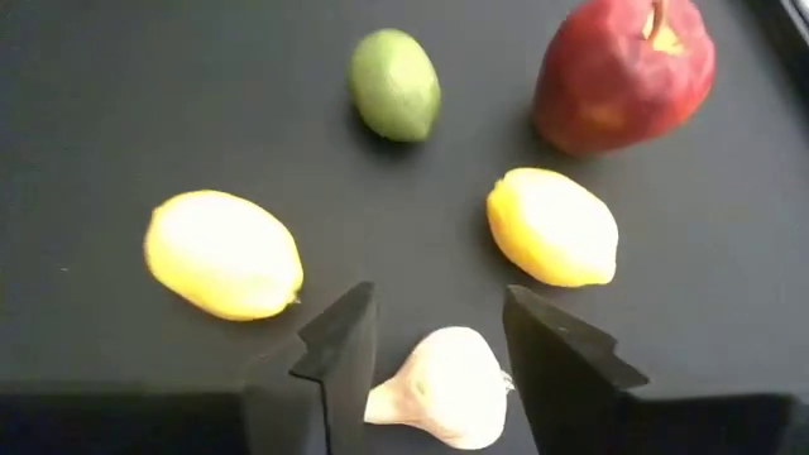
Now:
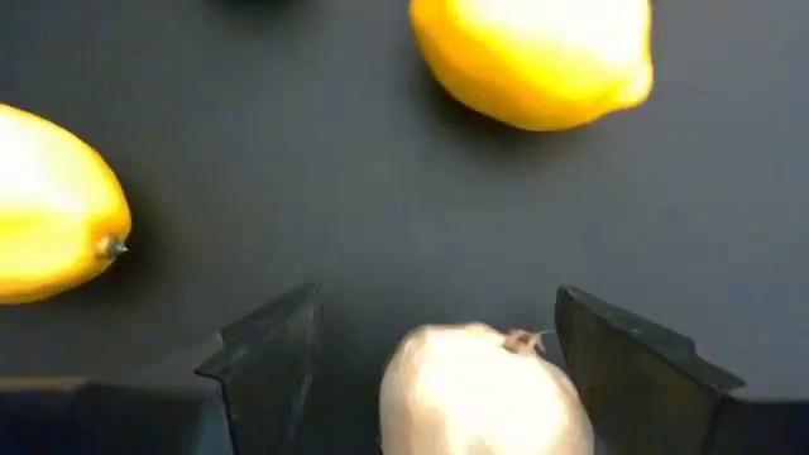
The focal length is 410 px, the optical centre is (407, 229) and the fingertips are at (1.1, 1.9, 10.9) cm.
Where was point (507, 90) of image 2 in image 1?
[535, 259]
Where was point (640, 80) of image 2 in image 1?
[608, 272]
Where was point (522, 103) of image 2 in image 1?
[542, 267]
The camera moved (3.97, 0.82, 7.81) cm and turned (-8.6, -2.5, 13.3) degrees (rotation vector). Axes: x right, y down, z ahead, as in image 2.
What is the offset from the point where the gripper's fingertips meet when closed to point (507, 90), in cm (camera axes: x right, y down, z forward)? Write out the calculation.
In image 1: (535, 259)
Lens distortion: small
Without the rotation = (535, 259) rotated by (8.6, 2.5, -13.3) degrees = (552, 165)
Parallax in y = 165 - 90 = 75 px
Pixels from centre = 165 - 229 = -64 px
Depth = (focal length * move down - pixels from centre * move ahead) / parallax = (410 * 0.82 - (-64) * 7.81) / 75 = (336.2 - (-499.84)) / 75 = 836.04 / 75 = 11.1 cm
Right of the camera = (x - centre x) * depth / focal length = (507 - 407) * 11.1 / 410 = 2.7 cm
Down from the camera = (y - centre y) * depth / focal length = (90 - 229) * 11.1 / 410 = -3.8 cm
From the fingertips = (right, down, depth) - fingertips = (2.7, -3.8, 11.1) - (1.1, 1.9, 10.9) = (1.6, -5.7, 0.2) cm
Between the fingers? no
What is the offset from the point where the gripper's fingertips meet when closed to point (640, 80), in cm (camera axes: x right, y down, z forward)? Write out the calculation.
In image 1: (608, 272)
Lens distortion: small
Without the rotation = (608, 272) rotated by (8.6, 2.5, -13.3) degrees = (629, 160)
Parallax in y = 160 - 80 = 80 px
Pixels from centre = 160 - 229 = -69 px
Depth = (focal length * move down - pixels from centre * move ahead) / parallax = (410 * 0.82 - (-69) * 7.81) / 80 = (336.2 - (-538.89)) / 80 = 875.09 / 80 = 10.9 cm
Right of the camera = (x - centre x) * depth / focal length = (640 - 407) * 10.9 / 410 = 6.2 cm
Down from the camera = (y - centre y) * depth / focal length = (80 - 229) * 10.9 / 410 = -4.0 cm
From the fingertips = (right, down, depth) - fingertips = (6.2, -4.0, 10.9) - (1.1, 1.9, 10.9) = (5.1, -5.9, 0.0) cm
Between the fingers? no
